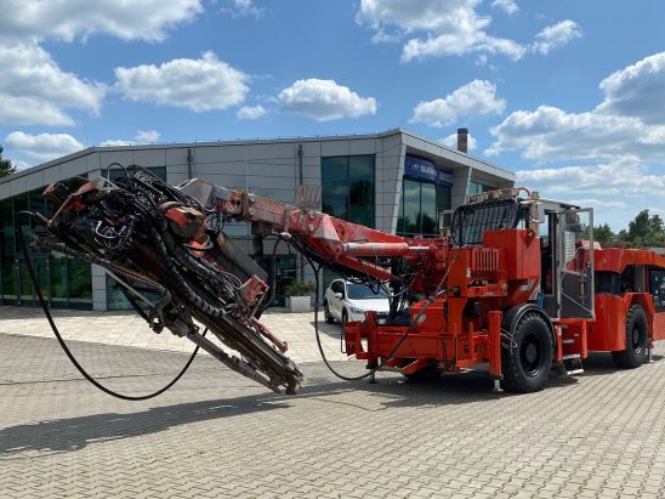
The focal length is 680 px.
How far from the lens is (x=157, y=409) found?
862 centimetres

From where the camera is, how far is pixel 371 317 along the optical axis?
10246 mm

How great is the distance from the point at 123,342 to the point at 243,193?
408 inches

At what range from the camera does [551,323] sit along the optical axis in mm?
9938

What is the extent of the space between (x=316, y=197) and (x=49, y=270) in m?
21.7

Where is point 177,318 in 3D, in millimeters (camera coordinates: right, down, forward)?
(-1712, 765, 7509)

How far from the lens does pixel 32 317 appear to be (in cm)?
2423

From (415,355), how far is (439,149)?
62.9 feet

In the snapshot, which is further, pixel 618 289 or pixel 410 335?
pixel 618 289

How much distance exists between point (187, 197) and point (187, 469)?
2.94 meters

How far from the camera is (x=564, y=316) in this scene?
10.7 metres

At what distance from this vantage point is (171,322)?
751 cm

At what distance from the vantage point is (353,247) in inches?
356

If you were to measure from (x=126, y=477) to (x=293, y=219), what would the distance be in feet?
12.6

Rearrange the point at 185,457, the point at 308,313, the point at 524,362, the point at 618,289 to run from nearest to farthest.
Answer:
1. the point at 185,457
2. the point at 524,362
3. the point at 618,289
4. the point at 308,313

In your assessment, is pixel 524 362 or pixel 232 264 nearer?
pixel 232 264

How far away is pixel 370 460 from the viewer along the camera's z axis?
5912 mm

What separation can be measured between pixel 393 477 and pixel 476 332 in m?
4.17

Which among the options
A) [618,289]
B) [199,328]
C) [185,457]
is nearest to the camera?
[185,457]

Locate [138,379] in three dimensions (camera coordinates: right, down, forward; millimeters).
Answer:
(-3312, 2222, 11618)

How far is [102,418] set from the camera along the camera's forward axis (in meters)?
8.14

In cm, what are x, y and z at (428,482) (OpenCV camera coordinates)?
(75, 181, 526)

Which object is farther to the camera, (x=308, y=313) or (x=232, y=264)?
(x=308, y=313)
